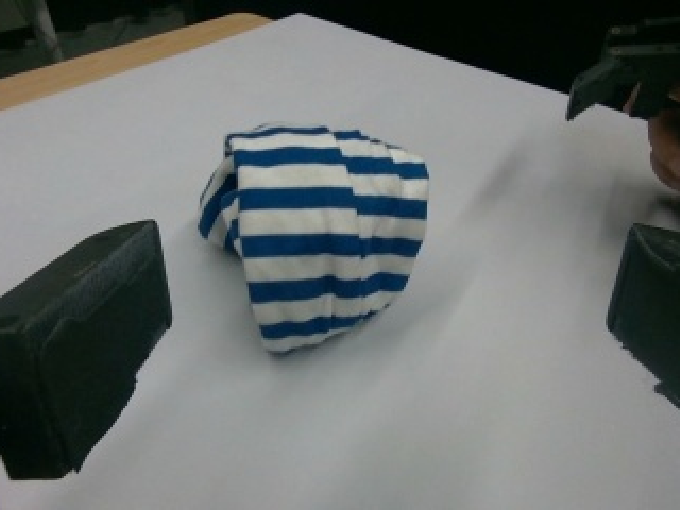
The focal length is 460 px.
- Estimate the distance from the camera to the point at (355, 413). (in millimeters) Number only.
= 204
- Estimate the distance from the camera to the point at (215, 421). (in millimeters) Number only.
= 196
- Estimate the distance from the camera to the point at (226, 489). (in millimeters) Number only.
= 175
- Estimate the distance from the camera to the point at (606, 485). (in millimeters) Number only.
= 190
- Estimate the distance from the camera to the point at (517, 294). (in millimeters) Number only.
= 272
